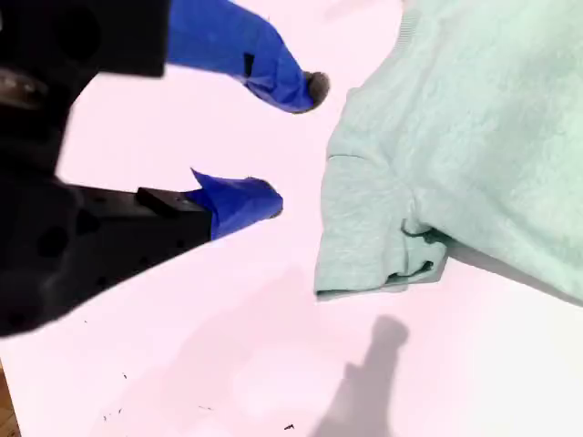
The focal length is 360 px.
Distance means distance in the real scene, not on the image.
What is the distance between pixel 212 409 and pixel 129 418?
0.072 metres

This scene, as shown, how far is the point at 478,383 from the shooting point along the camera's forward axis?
11.1 centimetres

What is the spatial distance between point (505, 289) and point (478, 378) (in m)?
0.029

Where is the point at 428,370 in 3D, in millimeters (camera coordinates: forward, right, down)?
(121, 46, 50)

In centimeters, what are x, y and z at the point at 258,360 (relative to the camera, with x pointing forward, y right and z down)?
(16.8, -1.7, 6.5)

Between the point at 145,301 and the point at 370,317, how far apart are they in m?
0.169

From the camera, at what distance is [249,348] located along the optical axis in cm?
17.5

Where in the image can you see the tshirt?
[455, 164]

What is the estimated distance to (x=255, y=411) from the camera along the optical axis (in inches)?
6.20

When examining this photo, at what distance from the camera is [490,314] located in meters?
0.117

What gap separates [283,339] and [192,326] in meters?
0.069

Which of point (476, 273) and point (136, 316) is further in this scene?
point (136, 316)

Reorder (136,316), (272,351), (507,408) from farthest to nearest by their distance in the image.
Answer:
(136,316) → (272,351) → (507,408)

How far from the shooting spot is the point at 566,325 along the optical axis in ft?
0.340

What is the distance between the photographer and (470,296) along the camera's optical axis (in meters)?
0.123

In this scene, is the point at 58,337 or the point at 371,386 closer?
the point at 371,386

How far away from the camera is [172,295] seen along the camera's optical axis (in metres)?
0.229

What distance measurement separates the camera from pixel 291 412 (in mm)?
146
